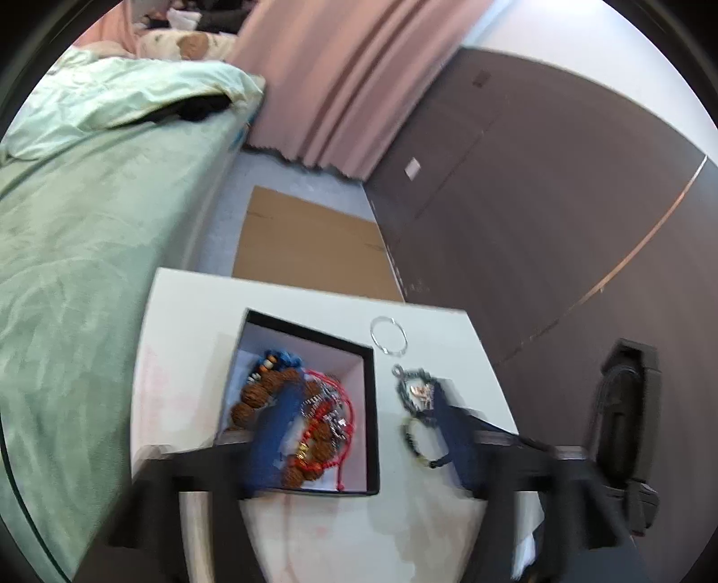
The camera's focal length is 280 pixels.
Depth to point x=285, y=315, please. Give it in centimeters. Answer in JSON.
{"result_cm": 26.7}
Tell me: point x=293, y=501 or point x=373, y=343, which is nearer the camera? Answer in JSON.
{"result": "point x=293, y=501"}
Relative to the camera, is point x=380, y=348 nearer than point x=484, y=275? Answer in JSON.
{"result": true}
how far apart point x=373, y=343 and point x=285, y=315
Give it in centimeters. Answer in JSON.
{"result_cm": 10.1}
